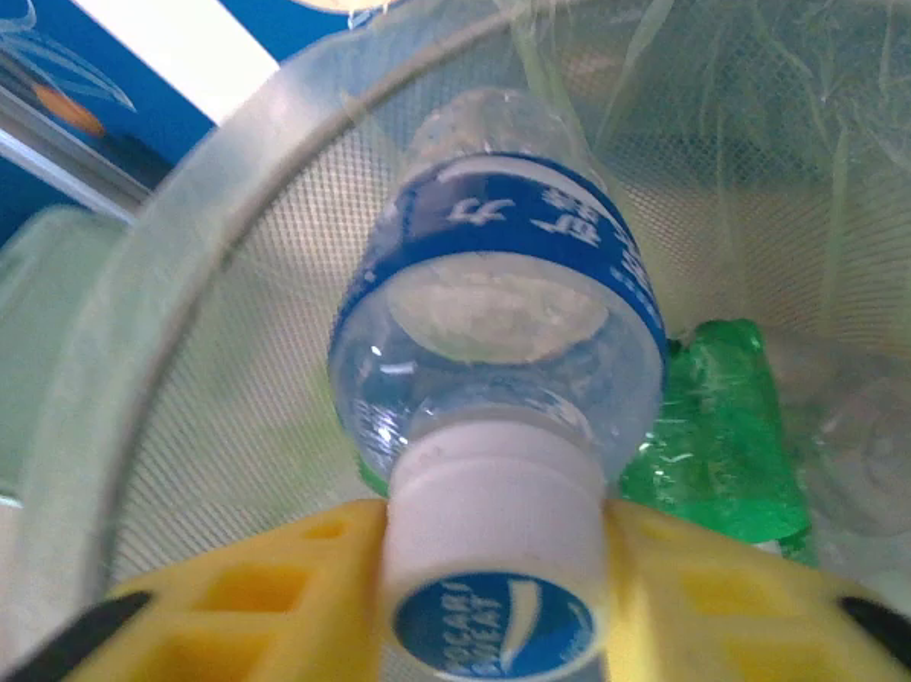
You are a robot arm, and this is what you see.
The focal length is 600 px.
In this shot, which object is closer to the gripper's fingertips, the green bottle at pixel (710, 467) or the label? the label
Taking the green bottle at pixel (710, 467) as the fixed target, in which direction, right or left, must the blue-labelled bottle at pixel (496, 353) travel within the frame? right
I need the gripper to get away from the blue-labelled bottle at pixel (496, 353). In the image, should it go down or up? down
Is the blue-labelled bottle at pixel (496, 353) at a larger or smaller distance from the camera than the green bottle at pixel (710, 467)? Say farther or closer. closer
